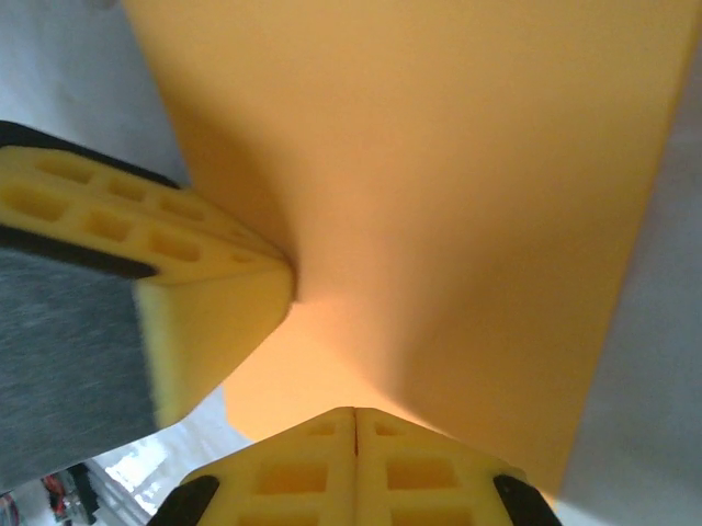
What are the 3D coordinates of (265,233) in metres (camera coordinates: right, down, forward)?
(-0.021, -0.008, 0.107)

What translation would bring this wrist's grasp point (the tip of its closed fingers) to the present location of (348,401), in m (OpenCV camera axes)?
(-0.001, -0.001, 0.018)

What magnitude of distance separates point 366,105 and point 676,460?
7.9cm

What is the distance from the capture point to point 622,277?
0.06 meters

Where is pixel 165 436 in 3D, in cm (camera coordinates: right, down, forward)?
(-8.6, 7.9, 19.9)

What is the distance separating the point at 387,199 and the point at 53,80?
130mm

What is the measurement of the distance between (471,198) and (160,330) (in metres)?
0.06

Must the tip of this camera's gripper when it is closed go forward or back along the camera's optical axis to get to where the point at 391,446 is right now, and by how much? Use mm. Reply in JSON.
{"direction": "back", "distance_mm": 20}

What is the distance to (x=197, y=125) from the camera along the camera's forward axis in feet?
0.35

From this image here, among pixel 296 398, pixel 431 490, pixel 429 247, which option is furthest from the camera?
pixel 296 398

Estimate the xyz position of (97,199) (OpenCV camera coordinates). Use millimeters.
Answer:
(-50, -13, 84)

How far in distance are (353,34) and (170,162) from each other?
6.9 cm

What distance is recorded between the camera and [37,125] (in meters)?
0.16

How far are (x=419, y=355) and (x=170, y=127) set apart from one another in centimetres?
8.6

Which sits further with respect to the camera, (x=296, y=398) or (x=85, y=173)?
(x=296, y=398)

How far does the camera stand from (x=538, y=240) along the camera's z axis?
69 mm

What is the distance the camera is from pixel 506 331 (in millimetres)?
78

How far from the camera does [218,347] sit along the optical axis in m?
0.09

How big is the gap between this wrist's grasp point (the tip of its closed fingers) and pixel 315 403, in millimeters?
29

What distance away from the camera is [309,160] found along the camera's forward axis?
90mm

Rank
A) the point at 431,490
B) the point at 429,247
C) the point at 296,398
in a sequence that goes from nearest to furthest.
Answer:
the point at 431,490 → the point at 429,247 → the point at 296,398

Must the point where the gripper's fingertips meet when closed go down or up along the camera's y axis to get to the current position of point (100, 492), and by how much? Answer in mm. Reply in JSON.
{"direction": "down", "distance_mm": 135}

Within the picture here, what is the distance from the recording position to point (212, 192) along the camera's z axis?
0.11m

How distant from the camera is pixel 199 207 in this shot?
10.6 centimetres

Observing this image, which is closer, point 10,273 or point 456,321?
point 10,273

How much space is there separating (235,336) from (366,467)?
0.134ft

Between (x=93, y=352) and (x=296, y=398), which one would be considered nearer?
(x=93, y=352)
